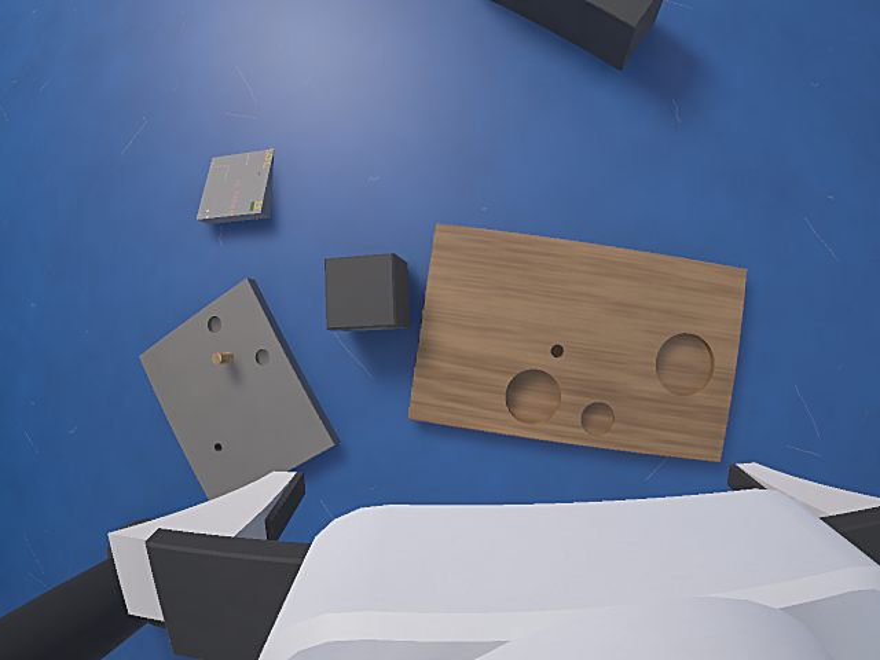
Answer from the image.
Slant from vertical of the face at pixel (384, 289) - 90 deg
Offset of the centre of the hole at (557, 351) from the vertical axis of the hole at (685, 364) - 3.2 in
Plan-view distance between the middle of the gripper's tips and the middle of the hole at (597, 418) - 1.9 in
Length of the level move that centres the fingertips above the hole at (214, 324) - 8.5 in
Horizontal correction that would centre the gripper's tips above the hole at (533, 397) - 0.2 in
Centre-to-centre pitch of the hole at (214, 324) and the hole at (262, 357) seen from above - 1.7 in
